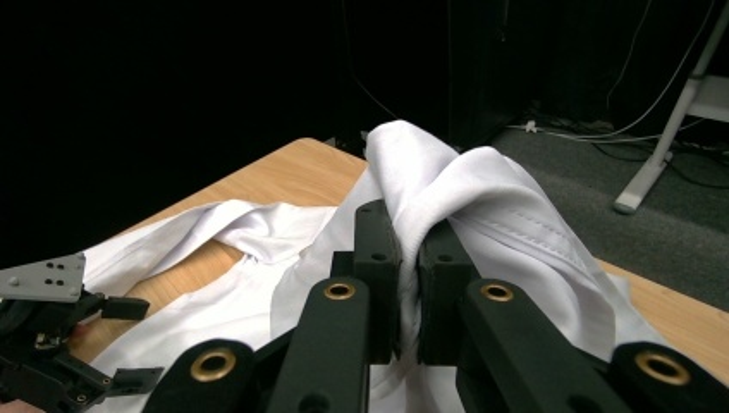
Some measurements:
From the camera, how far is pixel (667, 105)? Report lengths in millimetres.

1524

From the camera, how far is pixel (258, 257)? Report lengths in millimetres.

437

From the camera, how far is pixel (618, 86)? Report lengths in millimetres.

1620

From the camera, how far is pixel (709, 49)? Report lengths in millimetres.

1234

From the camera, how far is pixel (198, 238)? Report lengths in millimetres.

465

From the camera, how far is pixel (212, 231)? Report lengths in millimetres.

463

